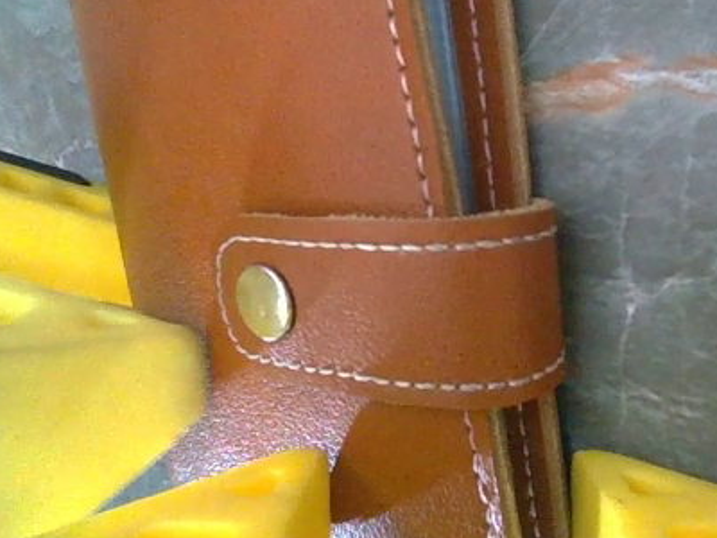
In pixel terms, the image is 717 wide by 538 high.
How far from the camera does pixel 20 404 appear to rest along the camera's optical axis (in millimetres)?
89

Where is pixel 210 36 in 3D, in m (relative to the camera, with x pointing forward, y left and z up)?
(0.091, 0.019, 0.030)

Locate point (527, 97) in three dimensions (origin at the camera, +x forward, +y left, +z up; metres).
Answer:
(0.085, -0.021, 0.021)

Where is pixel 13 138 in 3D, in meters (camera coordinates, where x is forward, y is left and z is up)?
(0.191, 0.088, 0.034)

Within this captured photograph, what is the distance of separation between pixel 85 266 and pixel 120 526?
7.0cm

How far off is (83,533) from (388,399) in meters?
0.033

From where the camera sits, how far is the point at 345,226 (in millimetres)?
78

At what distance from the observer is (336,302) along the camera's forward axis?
82 mm

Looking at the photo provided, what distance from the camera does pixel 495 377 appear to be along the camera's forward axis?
7.4 centimetres

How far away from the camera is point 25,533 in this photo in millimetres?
93

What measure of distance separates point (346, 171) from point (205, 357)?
0.044 meters

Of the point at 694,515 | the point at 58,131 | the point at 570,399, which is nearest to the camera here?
the point at 694,515

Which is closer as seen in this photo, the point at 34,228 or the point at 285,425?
the point at 285,425

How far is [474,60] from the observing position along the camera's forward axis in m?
0.078

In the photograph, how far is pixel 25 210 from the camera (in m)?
0.132

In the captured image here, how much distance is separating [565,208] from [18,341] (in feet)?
0.220

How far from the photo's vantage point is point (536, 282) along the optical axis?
7.3 centimetres

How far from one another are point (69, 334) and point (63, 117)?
93 millimetres

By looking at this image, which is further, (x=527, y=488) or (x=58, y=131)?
(x=58, y=131)

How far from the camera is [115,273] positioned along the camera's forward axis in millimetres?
136

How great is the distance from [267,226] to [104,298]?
6.2cm

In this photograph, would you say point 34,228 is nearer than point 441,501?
No

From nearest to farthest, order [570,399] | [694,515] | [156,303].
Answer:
1. [694,515]
2. [570,399]
3. [156,303]
